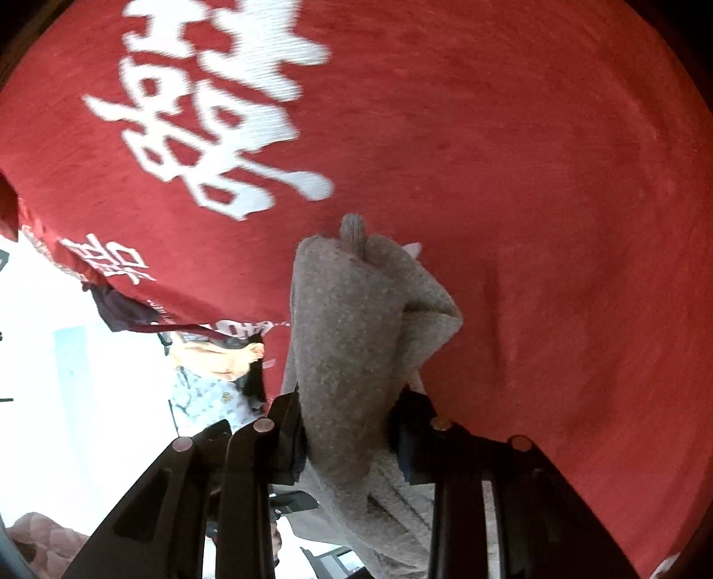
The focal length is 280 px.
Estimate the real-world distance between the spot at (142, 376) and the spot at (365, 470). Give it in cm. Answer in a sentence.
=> Measured point to point, the spot at (142, 376) and the spot at (365, 470) are 224.6 cm apart.
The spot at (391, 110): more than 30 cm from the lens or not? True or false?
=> false
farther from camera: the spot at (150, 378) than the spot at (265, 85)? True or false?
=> true
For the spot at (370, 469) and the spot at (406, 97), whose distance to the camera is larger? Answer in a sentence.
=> Between the spot at (370, 469) and the spot at (406, 97), the greater distance from the camera belongs to the spot at (406, 97).
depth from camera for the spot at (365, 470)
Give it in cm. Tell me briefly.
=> The depth of the spot at (365, 470) is 8.4 cm.
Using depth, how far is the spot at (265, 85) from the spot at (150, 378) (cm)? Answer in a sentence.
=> The straight-line distance between the spot at (265, 85) and the spot at (150, 378) is 220.5 cm.
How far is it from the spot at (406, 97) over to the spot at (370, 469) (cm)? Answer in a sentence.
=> Between the spot at (406, 97) and the spot at (370, 469), the distance is 19.2 cm.
